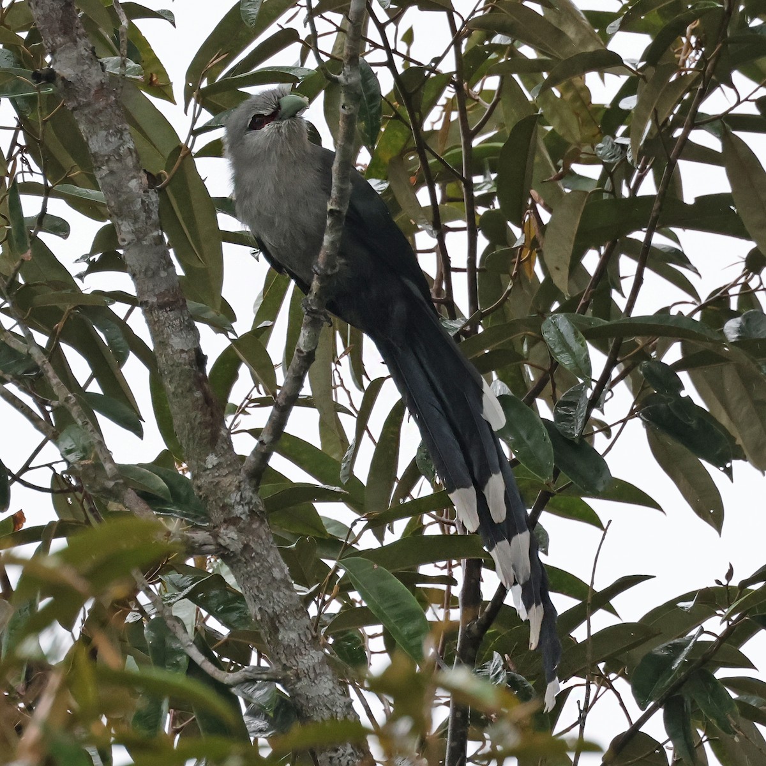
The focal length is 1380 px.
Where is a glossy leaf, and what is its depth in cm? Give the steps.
Location: (526, 29)
Edge pixels: (473, 18), (576, 48)
Size in the image = √((576 − 473)² + (48 − 18)²) = 107 px
Physical size ≈ 6.6 cm
Distance = focal length × physical size / size in the image = 1380 × 6.6 / 107 = 85.1 cm
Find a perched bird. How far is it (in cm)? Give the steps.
Location: (396, 334)
Edge pixels: (249, 100), (556, 689)
Size in the image = √((556 − 249)² + (689 − 100)²) = 664 px
Physical size ≈ 48.8 cm
Distance = focal length × physical size / size in the image = 1380 × 48.8 / 664 = 101.4 cm
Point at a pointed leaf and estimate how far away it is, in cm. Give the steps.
Location: (384, 463)
Edge pixels: (373, 512), (399, 399)
Size in the image = √((399 − 373)² + (512 − 399)²) = 116 px
Physical size ≈ 7.5 cm
Distance = focal length × physical size / size in the image = 1380 × 7.5 / 116 = 89.2 cm
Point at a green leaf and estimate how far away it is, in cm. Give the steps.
Location: (646, 328)
Edge pixels: (568, 315), (720, 336)
Size in the image = √((720 − 568)² + (336 − 315)²) = 153 px
Physical size ≈ 8.5 cm
Distance = focal length × physical size / size in the image = 1380 × 8.5 / 153 = 76.7 cm
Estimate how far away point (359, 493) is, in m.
0.895
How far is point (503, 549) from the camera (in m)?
0.829
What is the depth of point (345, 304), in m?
1.035
